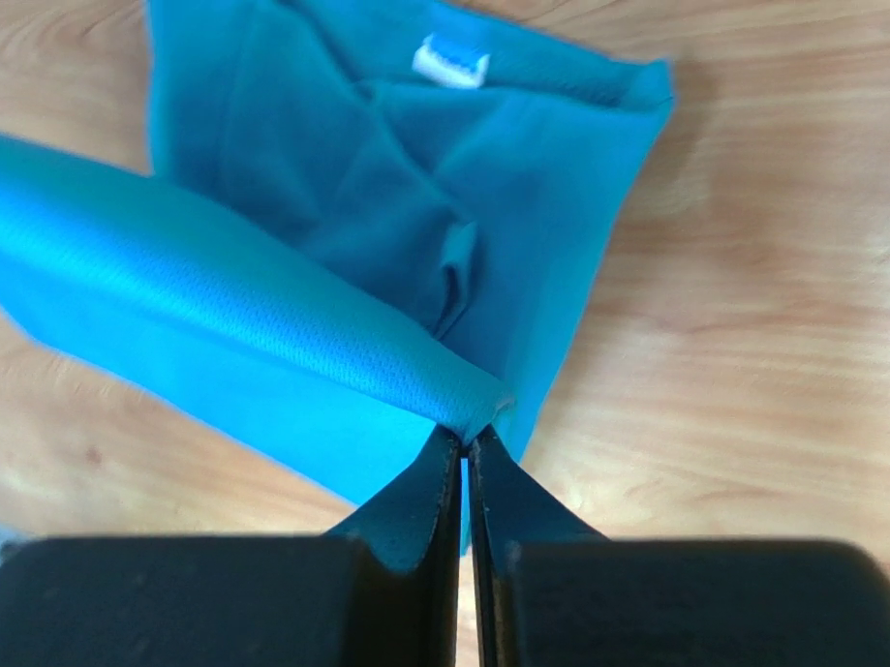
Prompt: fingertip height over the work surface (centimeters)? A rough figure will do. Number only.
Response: 10

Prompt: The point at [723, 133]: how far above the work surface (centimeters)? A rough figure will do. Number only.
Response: 0

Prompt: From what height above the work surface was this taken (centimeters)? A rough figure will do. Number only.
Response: 21

